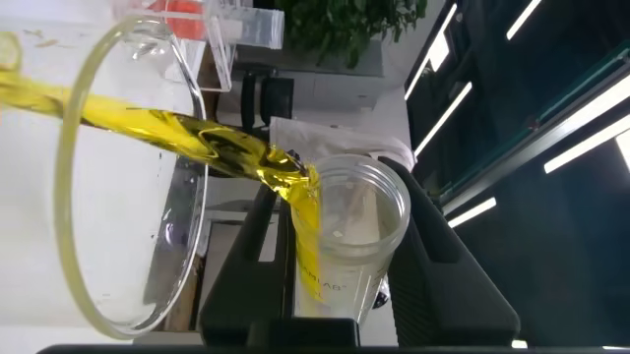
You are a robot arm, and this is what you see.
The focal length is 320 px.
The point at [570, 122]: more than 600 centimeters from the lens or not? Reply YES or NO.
NO

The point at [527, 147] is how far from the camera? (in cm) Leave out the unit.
305

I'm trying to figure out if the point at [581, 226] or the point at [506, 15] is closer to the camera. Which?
point at [581, 226]

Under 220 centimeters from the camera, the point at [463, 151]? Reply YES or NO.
NO

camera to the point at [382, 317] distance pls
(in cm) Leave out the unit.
289

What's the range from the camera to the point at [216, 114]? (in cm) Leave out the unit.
318

